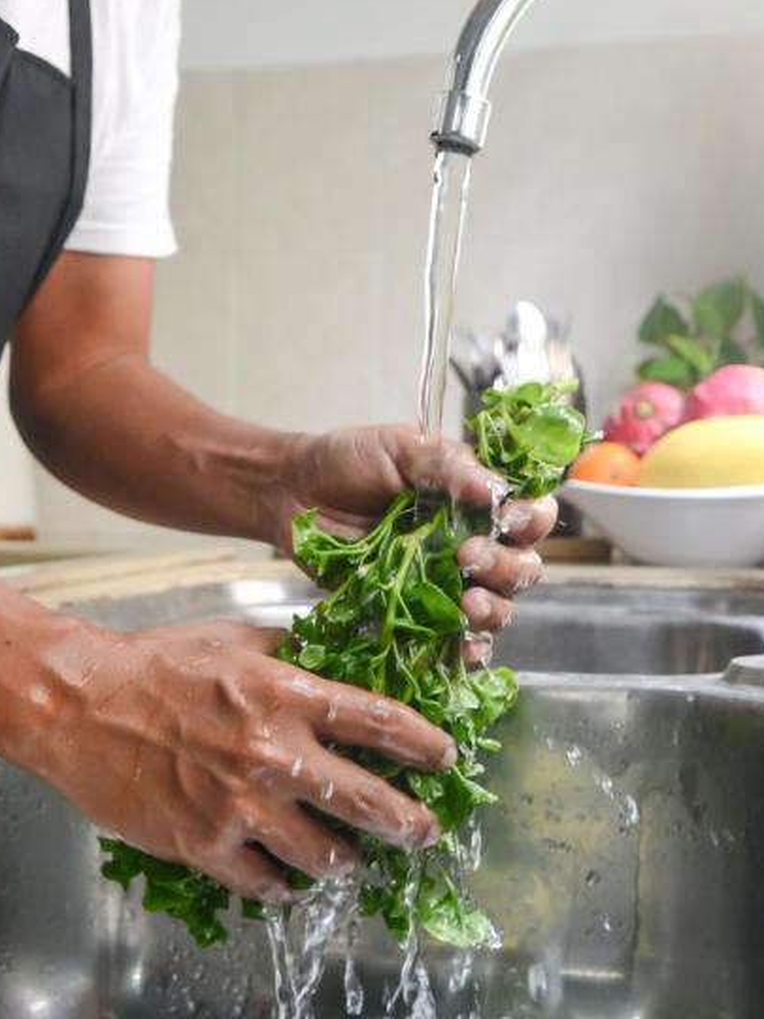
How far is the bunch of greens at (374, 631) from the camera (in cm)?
61.9
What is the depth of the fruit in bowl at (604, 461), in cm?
154.2
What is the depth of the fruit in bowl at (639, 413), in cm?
162.6
